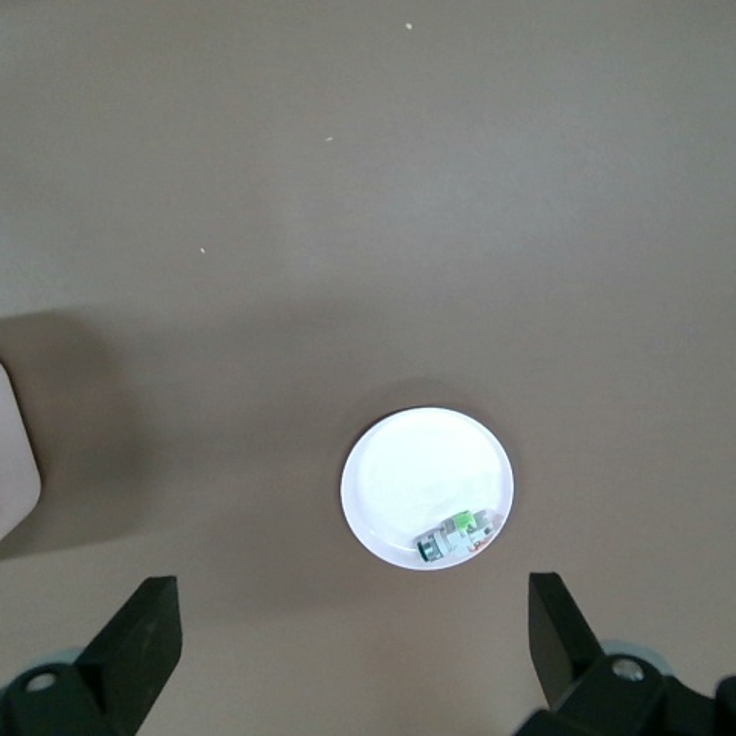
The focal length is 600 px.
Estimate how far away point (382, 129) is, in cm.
57.6
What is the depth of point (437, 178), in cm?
58.7
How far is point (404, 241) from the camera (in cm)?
59.8
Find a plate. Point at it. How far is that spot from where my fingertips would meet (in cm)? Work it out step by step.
Where the fingertips would meet: at (353, 586), depth ≈ 16.4 cm
Plate: at (428, 463), depth ≈ 64.0 cm
Forward = object depth − fingertip depth = 64.0 − 16.4 = 47.6 cm
Right of the fingertips ≈ 4.9 cm
Down from the fingertips ≈ 4.1 cm
Straight-line distance = √(forward² + right² + down²) = √(47.6² + 4.9² + 4.1²) = 48.0 cm
